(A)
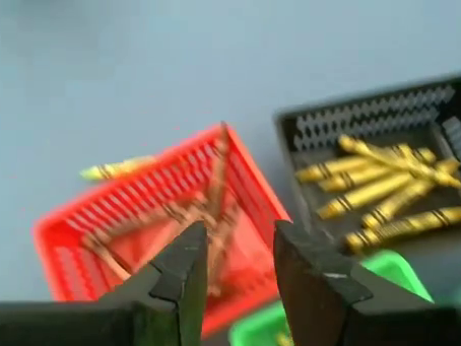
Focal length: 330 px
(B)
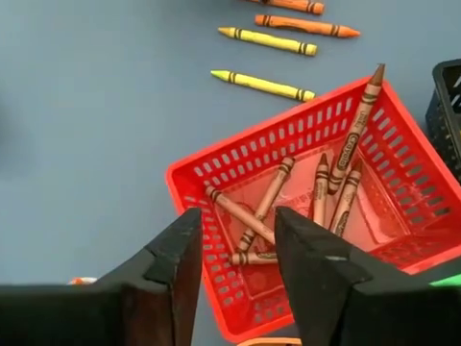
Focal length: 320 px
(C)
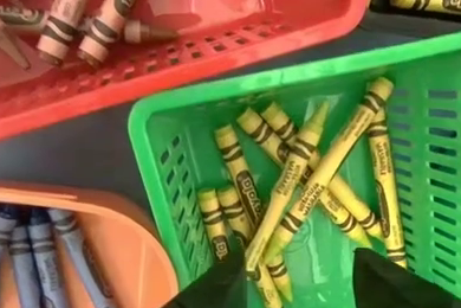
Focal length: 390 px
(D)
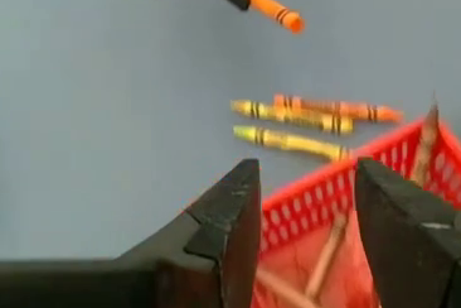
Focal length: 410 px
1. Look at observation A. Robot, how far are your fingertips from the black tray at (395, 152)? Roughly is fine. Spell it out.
Twenty-one centimetres
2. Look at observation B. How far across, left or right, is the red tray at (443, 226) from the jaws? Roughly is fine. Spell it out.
Right: thirteen centimetres
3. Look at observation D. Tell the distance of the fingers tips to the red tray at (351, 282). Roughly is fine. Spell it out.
Sixteen centimetres
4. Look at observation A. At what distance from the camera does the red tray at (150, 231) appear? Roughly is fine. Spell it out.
Twenty-seven centimetres
